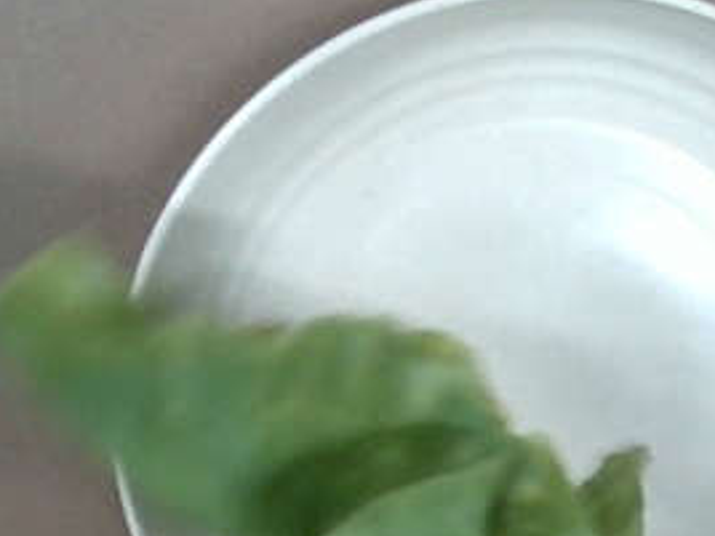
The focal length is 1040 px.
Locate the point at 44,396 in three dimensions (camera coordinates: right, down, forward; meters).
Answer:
(-0.075, 0.032, 0.261)

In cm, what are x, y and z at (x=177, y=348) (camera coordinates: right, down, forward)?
(-2.6, 1.2, 15.8)

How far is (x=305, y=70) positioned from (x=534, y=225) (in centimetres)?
6.5

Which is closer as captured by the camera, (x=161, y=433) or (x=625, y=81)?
(x=161, y=433)

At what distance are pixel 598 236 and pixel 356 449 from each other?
116mm

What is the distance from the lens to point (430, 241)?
0.24 m

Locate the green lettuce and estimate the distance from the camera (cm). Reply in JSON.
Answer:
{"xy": [356, 473], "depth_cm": 14.5}

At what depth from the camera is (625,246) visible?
241 mm

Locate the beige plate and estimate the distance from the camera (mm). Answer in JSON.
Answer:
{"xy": [700, 260], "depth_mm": 241}

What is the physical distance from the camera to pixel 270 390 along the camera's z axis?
0.15 metres

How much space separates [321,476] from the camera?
147 millimetres

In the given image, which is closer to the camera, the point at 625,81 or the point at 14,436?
the point at 625,81

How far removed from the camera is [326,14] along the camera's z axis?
243 mm

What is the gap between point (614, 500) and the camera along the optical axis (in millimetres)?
144

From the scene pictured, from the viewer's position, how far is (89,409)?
0.522ft

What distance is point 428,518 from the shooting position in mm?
133

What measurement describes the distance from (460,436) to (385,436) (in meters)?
0.01

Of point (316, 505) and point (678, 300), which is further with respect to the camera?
point (678, 300)

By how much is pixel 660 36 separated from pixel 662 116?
19 millimetres
